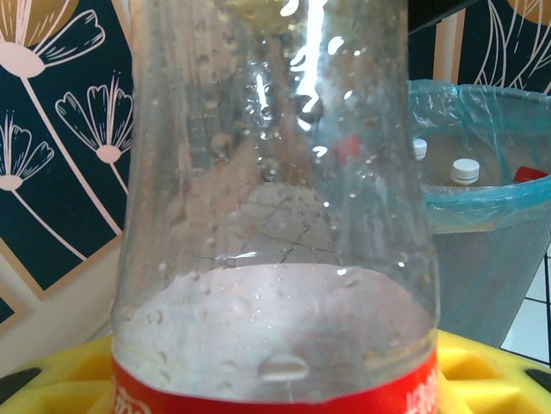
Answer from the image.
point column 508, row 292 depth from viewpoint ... 33 centimetres
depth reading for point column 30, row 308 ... 50 centimetres
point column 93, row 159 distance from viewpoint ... 55 centimetres
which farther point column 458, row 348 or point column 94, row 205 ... Point column 94, row 205
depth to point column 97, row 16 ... 51 centimetres
